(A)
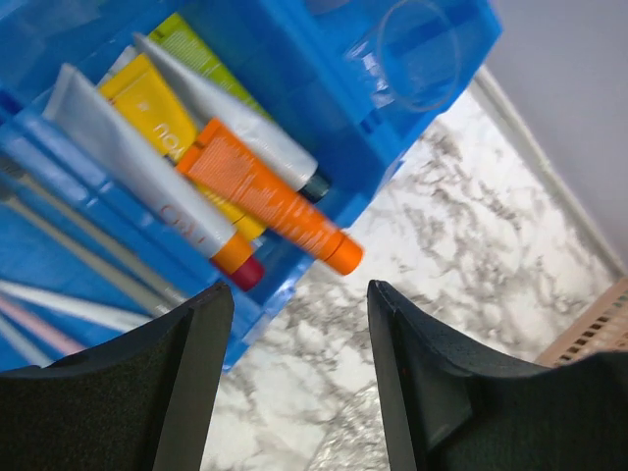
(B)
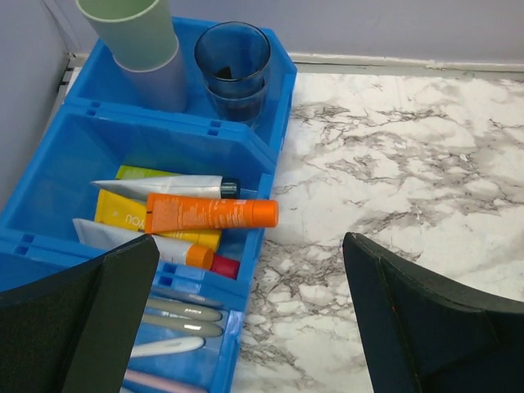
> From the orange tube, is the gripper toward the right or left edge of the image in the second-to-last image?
Right.
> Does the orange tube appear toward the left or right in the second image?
Left.
